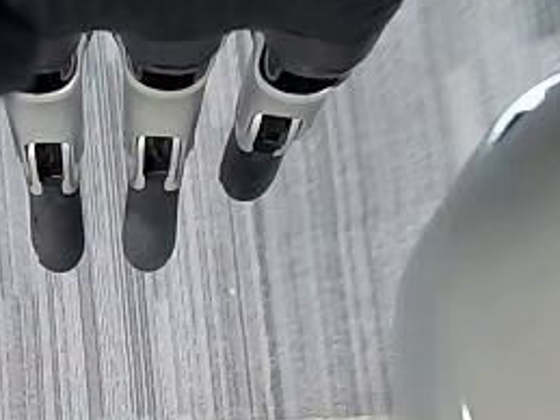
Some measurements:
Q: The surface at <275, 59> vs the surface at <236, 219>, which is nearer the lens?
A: surface at <275, 59>
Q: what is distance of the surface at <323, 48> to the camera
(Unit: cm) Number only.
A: 11.3
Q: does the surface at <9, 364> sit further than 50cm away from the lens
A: Yes
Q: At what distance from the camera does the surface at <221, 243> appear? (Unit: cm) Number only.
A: 64.6
